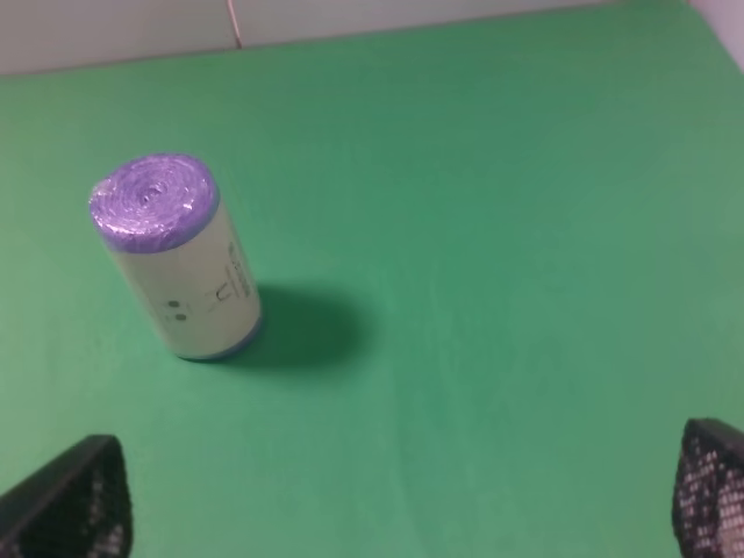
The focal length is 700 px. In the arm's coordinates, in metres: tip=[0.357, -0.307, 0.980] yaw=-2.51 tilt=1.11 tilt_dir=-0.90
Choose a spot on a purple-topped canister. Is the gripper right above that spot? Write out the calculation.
Purple-topped canister: pixel (177, 256)
Spot straight below the gripper: below the picture
Offset right in the picture ≈ -0.112 m
Offset up in the picture ≈ 0.189 m
Picture right, in the arm's axes = (cos(yaw), sin(yaw)) = (cos(-2.51), sin(-2.51)) = (-0.807, -0.590)
Picture up, in the arm's axes = (-sin(yaw), cos(yaw)) = (0.590, -0.807)
Move = offset right · picture right + offset up · picture up = -0.112 · (-0.807, -0.590) + 0.189 · (0.590, -0.807) = (0.202, -0.086) m
Goal = tip + move = (0.357, -0.307) + (0.202, -0.086) = (0.559, -0.393) m
Distance to move = √(0.202² + (-0.086)²) = 0.220 m
Lined up (within 0.02 m)? 0.220 ≥ 0.02, so no
